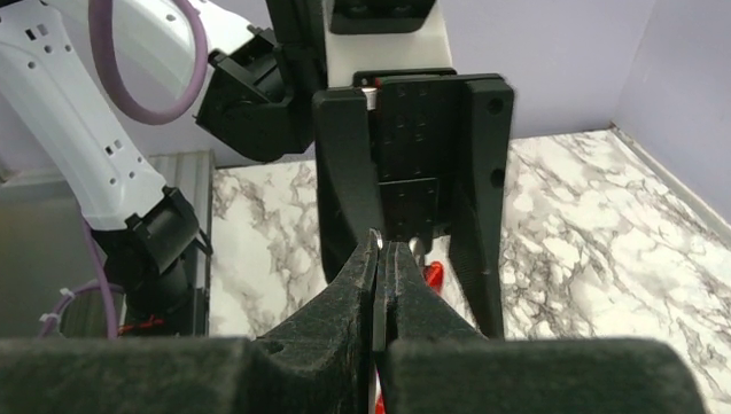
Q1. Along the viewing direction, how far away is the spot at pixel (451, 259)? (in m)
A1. 0.247 m

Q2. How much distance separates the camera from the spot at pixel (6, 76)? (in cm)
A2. 39.4 cm

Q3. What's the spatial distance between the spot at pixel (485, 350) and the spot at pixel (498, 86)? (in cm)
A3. 19.5 cm

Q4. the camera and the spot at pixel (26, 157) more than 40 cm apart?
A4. yes

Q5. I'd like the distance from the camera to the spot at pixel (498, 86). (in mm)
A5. 211 mm

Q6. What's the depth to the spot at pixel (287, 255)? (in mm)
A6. 645 mm

